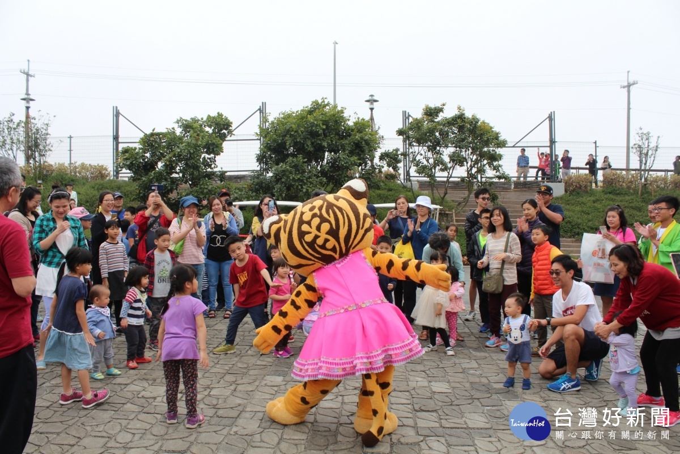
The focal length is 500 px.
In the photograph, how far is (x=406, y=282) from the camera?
7445 millimetres

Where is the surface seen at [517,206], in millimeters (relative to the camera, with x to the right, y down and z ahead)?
(6433, -749, 18125)

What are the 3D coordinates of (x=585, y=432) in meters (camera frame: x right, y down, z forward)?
(2.12, 1.76, 4.31)

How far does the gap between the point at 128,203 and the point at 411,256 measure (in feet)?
37.7

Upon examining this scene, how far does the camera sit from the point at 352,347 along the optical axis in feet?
12.7

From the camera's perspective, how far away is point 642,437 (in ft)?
13.8

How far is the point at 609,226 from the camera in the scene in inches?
266

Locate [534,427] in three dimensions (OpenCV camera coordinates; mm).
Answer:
(1660, 1713, 4281)

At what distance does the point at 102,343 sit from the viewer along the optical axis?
549 cm

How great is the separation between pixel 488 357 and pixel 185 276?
13.0 ft

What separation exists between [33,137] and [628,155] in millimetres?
26829

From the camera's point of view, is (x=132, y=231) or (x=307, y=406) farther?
(x=132, y=231)

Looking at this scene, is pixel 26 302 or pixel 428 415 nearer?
pixel 26 302

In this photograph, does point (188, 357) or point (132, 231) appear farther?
point (132, 231)

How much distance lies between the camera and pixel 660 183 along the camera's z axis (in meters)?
20.3

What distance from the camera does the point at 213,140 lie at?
1441 centimetres

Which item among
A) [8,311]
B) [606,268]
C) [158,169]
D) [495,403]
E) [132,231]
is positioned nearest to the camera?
[8,311]

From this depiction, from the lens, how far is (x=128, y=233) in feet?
25.8

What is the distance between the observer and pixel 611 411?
15.4 feet

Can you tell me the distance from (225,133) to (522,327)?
506 inches

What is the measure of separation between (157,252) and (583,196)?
56.6 ft

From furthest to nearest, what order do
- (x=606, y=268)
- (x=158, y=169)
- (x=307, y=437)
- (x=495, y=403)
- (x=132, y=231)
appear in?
(x=158, y=169) → (x=132, y=231) → (x=606, y=268) → (x=495, y=403) → (x=307, y=437)

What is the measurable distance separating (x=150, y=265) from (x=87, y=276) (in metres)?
1.26
